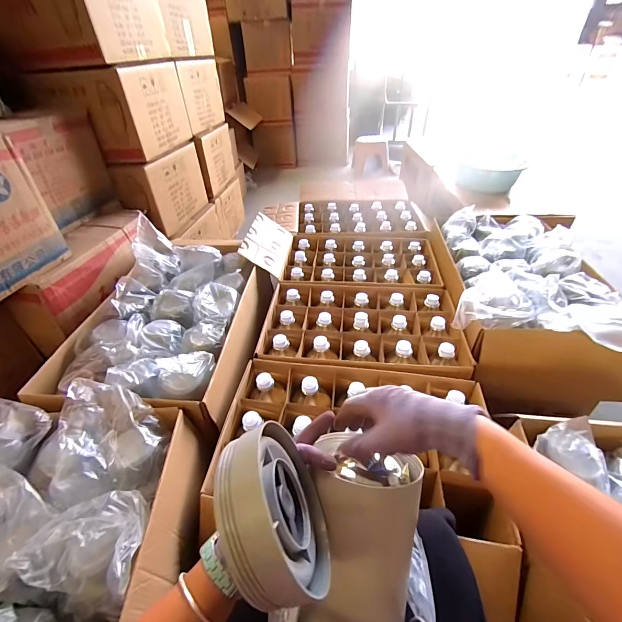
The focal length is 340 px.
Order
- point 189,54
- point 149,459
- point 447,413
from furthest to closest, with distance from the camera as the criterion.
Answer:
point 189,54
point 149,459
point 447,413

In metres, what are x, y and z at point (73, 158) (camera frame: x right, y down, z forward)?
(-0.829, -0.531, 1.182)

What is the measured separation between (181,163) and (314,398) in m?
1.311

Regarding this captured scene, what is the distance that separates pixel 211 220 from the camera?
1.864m

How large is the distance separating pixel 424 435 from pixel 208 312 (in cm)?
80.7

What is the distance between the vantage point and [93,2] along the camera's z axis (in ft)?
3.582

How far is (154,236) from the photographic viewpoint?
1227mm

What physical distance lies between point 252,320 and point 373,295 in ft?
1.412

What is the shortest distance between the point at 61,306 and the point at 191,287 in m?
0.376

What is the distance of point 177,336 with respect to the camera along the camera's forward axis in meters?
0.941

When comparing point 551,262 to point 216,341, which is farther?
point 551,262

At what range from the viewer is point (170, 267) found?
1.191 meters

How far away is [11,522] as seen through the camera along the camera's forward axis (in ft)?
1.782

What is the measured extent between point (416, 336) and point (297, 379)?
0.379 meters

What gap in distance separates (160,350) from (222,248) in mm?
551

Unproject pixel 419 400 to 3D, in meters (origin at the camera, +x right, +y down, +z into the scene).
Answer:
(0.111, 0.091, 0.346)

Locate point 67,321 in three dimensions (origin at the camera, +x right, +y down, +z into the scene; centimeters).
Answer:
(-75.8, 3.2, 105.6)

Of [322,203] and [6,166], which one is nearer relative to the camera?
[6,166]

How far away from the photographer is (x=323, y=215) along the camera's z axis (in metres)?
1.676

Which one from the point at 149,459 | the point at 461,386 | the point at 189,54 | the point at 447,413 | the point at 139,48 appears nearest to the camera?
the point at 447,413

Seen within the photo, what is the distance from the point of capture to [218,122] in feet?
6.322

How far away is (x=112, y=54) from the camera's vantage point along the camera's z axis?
117.4cm

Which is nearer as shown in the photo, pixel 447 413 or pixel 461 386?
pixel 447 413
